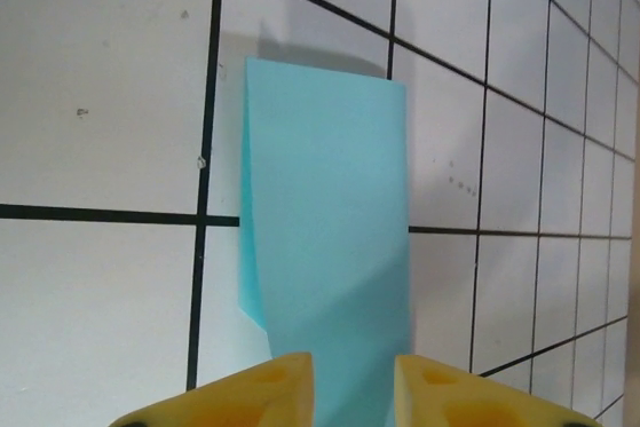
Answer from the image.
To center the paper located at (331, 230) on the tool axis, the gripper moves 9 millimeters left and 27 millimeters down.
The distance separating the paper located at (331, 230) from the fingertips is 114 millimeters.
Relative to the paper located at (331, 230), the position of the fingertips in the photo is lower.
